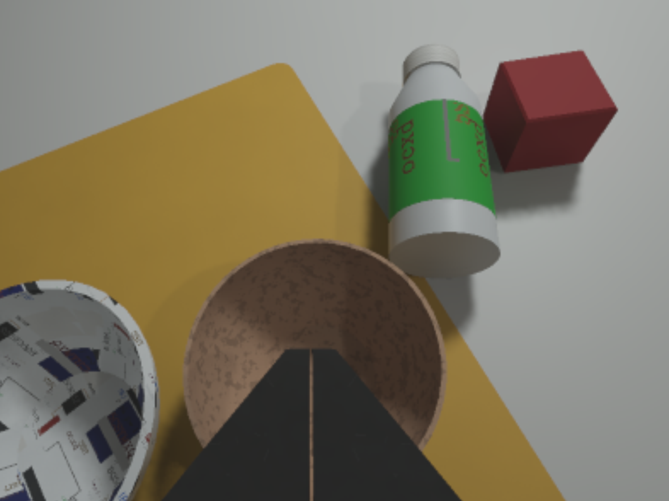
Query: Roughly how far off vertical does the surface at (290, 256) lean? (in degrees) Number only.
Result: 8
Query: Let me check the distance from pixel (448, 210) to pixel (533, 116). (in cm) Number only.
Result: 6.7
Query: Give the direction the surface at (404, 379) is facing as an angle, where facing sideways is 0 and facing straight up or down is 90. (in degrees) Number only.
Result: 37
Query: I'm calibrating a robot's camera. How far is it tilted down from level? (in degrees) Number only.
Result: 63
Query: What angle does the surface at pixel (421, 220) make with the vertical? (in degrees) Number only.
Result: 61
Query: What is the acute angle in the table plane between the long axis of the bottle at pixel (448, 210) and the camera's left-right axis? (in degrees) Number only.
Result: 87
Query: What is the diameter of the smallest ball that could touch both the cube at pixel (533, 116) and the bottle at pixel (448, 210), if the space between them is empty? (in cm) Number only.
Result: 1.1
